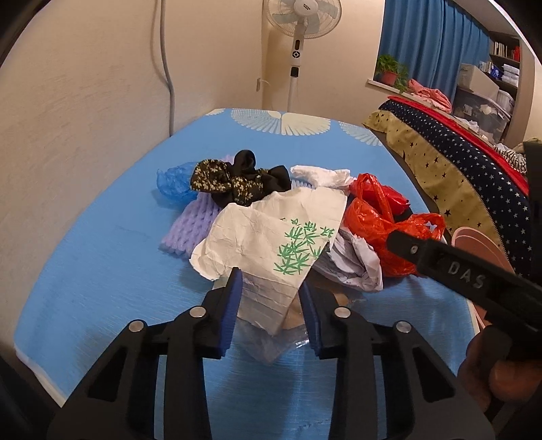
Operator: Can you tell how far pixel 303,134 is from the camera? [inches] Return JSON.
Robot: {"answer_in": 17.0}
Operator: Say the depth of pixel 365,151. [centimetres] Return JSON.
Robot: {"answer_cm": 39.6}
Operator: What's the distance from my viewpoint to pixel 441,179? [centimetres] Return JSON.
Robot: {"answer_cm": 45.6}
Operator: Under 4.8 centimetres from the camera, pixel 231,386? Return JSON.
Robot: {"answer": false}
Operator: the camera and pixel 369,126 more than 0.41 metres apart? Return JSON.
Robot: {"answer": true}
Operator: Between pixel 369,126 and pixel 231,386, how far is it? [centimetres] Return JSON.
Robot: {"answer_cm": 127.0}
